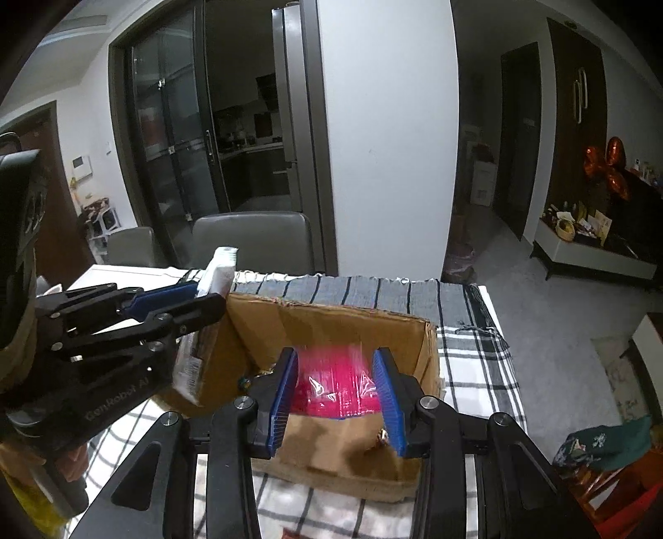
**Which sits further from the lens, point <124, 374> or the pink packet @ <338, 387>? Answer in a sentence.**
The pink packet @ <338, 387> lies farther out.

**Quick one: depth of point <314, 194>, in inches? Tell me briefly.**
About 52.2 inches from the camera.

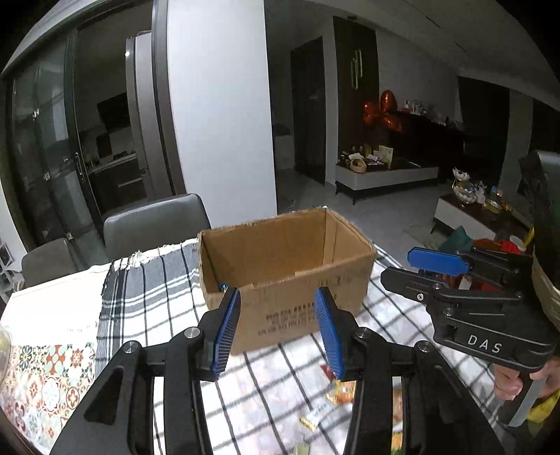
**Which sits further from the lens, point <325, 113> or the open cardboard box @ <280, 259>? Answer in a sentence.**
Point <325, 113> lies farther out.

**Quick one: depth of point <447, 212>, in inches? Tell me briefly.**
About 59.3 inches from the camera.

